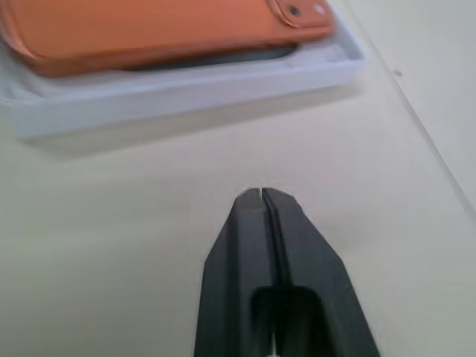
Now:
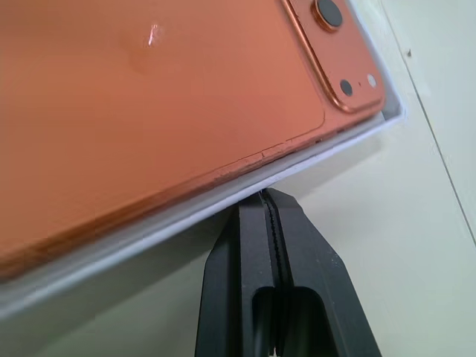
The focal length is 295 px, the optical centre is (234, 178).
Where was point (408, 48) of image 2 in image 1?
[398, 70]
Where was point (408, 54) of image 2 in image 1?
[398, 74]
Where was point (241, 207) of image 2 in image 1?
on the gripper
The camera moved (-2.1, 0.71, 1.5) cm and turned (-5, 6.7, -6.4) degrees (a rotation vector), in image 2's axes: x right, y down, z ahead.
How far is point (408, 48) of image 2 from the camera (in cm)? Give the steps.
Same point in image 1: (398, 70)
Lens distortion: small
Corrected for the turn = (398, 70) rotated by (5, -6.7, 6.4) degrees = (372, 64)
Parallax in x = 372 − 408 = -36 px
Pixels from centre = 372 − 234 = 138 px
Depth = (focal length × move right − pixels from centre × move ahead) / parallax = (295 × (-2.1) − 138 × 1.5) / (-36) = (-619.5 − 207) / (-36) = -826.5 / (-36) = 23.0 cm
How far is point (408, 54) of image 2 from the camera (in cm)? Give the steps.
Same point in image 1: (398, 74)
Lens distortion: small
Corrected for the turn = (398, 74) rotated by (5, -6.7, 6.4) degrees = (371, 68)
Parallax in x = 371 − 408 = -37 px
Pixels from centre = 371 − 234 = 137 px
Depth = (focal length × move right − pixels from centre × move ahead) / parallax = (295 × (-2.1) − 137 × 1.5) / (-37) = (-619.5 − 205.5) / (-37) = -825 / (-37) = 22.3 cm
